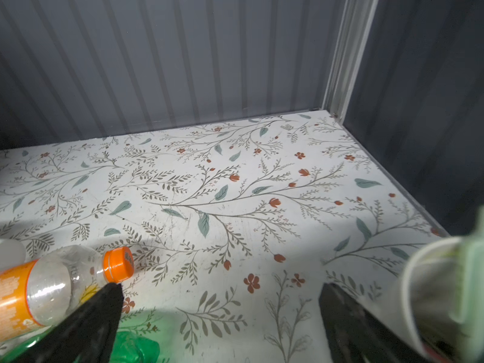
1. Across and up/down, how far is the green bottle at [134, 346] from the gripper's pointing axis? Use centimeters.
7.2 to the left; 9.6 down
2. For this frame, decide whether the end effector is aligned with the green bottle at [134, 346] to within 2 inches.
no
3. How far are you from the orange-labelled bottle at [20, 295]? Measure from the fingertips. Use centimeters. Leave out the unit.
20.4
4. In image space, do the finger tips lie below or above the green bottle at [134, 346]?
above
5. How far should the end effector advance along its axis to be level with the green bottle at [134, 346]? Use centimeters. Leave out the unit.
2.5
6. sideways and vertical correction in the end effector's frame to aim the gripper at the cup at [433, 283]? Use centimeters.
12.7 to the right; 2.2 down
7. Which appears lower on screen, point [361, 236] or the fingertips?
the fingertips
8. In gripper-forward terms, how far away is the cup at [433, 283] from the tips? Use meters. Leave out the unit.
0.023
